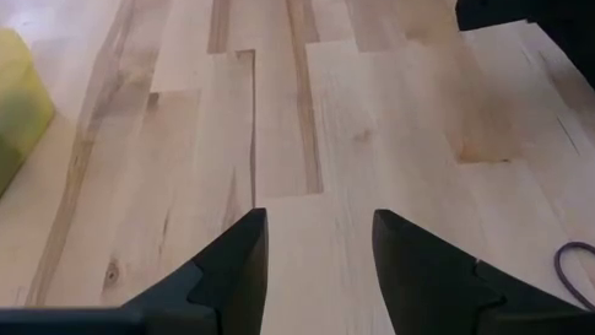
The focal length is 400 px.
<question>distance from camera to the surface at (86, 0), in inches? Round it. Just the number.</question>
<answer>16</answer>
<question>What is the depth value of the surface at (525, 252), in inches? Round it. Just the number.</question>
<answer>9</answer>
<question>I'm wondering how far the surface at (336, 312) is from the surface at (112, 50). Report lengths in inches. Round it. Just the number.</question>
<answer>12</answer>
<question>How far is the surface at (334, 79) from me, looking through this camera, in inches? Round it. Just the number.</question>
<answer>12</answer>
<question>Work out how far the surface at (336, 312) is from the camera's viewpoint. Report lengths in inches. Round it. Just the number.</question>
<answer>8</answer>
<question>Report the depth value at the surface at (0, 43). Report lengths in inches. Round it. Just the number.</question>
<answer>11</answer>
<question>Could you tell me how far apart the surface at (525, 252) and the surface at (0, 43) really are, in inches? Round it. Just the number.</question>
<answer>14</answer>
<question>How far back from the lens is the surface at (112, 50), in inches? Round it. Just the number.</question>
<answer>14</answer>
